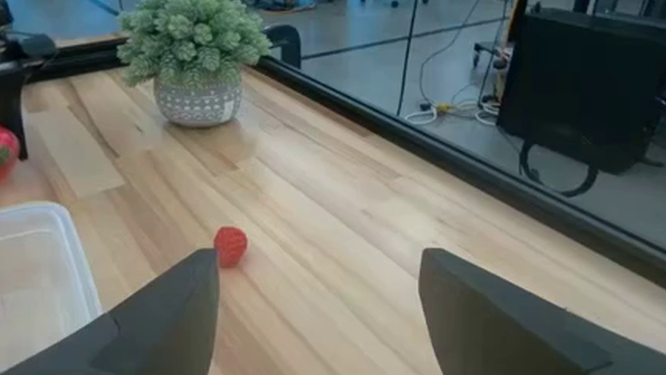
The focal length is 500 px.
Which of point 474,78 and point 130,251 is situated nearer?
point 130,251

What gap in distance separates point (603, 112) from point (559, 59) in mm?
269

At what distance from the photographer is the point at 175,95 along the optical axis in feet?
1.582

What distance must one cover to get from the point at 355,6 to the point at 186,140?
170.66 inches

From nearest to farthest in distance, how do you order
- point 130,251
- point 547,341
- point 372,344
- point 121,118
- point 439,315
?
point 547,341, point 439,315, point 372,344, point 130,251, point 121,118

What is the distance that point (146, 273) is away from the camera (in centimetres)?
32.9

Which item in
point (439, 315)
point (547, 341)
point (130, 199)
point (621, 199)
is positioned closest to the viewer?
point (547, 341)

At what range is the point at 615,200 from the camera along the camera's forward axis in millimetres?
2043

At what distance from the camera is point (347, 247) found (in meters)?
0.369

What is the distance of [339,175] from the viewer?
456mm

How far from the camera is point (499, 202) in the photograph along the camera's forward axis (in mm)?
437

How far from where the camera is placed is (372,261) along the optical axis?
1.180 ft

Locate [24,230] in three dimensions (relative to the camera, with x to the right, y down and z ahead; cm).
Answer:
(-19.2, 2.7, 29.3)

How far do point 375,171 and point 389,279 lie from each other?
0.147m

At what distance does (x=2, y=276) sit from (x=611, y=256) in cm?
41.9

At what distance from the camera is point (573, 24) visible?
2.089 metres

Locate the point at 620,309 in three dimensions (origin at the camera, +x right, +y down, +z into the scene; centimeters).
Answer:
(18.1, 7.7, 34.0)

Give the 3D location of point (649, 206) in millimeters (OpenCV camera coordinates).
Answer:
(1192, 72, 2028)

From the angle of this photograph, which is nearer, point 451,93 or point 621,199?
point 621,199

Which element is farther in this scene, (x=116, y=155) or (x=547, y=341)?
(x=116, y=155)

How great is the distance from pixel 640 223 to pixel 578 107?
0.508 m

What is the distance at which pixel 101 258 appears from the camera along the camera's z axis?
0.337m

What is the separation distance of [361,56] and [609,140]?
66.29 inches
